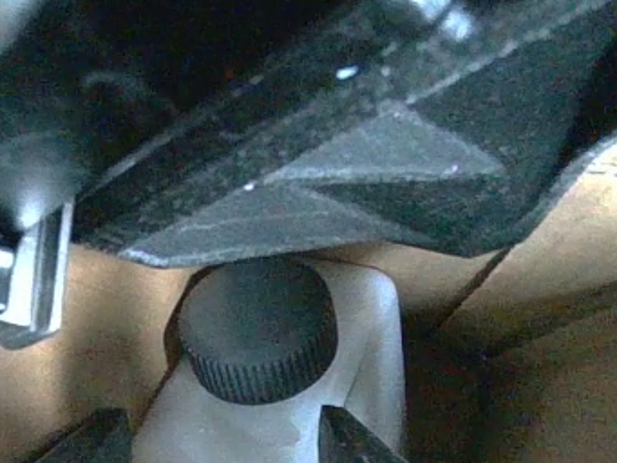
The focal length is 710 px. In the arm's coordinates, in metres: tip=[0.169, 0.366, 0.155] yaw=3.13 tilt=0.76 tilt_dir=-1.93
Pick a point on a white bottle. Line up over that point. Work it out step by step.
White bottle: at (283, 344)
Spot straight below the gripper: (204, 399)
Offset right in the picture ≈ 0.015 m
Offset up in the picture ≈ 0.014 m
Picture right, in the arm's axes = (cos(yaw), sin(yaw)) = (cos(3.13), sin(3.13)) = (-1.000, 0.012)
Picture up, in the arm's axes = (-sin(yaw), cos(yaw)) = (-0.012, -1.000)
Move = offset right × picture right + offset up × picture up = 0.015 × (-1.000, 0.012) + 0.014 × (-0.012, -1.000) = (-0.015, -0.014) m
New position = tip + move = (0.169, 0.366) + (-0.015, -0.014) = (0.154, 0.352) m
Distance to move = √((-0.015)² + (-0.014)²) = 0.021 m
Lined up already (within 0.02 m)? 0.021 ≥ 0.02, so no
